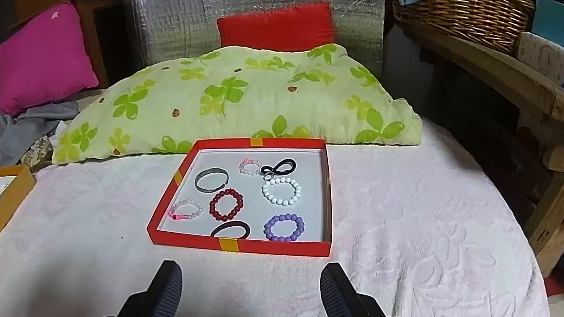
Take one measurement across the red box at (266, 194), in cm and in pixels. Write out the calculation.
Actual size ≈ 28.1 cm
Edges: (165, 189), (330, 198)
Apparent size = sqrt((330 - 165)^2 + (198 - 189)^2) = 165 px
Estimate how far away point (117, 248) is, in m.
0.437
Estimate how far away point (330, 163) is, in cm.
56.1
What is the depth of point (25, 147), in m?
0.667
